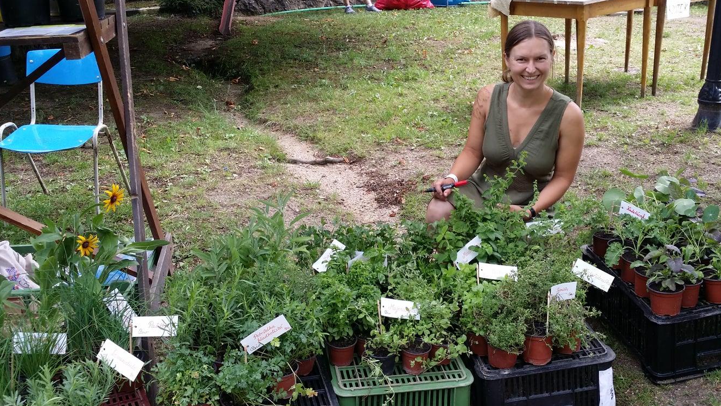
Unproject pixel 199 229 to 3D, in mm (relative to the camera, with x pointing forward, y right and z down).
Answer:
(3894, -906, 151)

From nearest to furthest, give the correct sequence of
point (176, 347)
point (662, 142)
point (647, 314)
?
point (176, 347), point (647, 314), point (662, 142)

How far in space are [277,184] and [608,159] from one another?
228 centimetres

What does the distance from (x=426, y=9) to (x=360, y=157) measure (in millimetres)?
5871

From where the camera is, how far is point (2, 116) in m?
5.96

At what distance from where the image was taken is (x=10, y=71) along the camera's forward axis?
6987 mm

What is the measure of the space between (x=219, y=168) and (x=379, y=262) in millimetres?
2513

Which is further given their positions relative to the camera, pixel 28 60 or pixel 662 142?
pixel 662 142

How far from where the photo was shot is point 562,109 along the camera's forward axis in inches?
119

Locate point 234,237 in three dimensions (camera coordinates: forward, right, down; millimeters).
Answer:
(2486, -453, 124)

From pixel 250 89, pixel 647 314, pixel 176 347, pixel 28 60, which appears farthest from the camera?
pixel 250 89

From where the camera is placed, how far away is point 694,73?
6660mm

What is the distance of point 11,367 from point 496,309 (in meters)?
1.53

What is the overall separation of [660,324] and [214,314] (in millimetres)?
1602

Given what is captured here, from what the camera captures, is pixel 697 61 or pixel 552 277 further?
pixel 697 61

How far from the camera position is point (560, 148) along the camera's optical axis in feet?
10.00

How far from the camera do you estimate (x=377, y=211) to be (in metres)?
4.18

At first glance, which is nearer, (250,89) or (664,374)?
(664,374)

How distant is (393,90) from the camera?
253 inches

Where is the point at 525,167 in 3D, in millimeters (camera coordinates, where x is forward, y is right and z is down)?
(3072, 732, -158)

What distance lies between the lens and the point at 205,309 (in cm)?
217

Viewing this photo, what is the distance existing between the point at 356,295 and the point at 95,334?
2.85ft

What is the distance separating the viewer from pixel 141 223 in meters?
2.71
